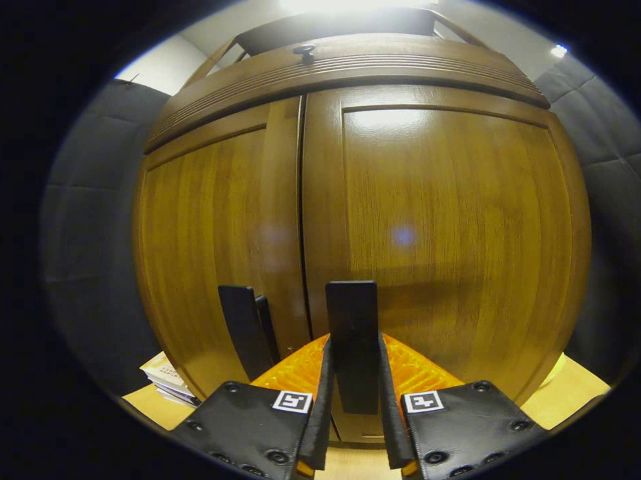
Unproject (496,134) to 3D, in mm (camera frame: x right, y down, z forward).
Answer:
(141, -105, 114)

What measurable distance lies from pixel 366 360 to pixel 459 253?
0.108 meters

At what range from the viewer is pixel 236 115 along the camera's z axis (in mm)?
180

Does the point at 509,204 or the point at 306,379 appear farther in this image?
the point at 509,204

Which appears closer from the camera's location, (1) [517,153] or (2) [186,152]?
(1) [517,153]

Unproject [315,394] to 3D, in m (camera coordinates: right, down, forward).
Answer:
(-0.006, 0.073, 0.069)

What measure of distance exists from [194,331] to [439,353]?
26.6 cm

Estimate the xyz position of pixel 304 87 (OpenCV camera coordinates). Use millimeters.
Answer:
(-25, -168, 160)

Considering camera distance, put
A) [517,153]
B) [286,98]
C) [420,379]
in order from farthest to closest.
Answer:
[286,98] → [517,153] → [420,379]

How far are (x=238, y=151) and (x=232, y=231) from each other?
85mm

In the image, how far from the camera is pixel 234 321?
148 millimetres

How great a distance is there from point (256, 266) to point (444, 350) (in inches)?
7.05

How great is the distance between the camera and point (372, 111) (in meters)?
0.143

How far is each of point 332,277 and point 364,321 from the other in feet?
0.161

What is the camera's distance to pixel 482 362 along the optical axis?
12.4 cm

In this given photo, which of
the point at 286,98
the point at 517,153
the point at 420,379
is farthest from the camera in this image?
the point at 286,98

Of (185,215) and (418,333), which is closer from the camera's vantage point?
(418,333)

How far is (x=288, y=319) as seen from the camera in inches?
6.75

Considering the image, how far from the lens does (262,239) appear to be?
0.174m

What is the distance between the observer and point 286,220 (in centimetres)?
16.8

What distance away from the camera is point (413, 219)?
0.141 m

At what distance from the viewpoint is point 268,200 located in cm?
17.1

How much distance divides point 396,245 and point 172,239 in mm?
235
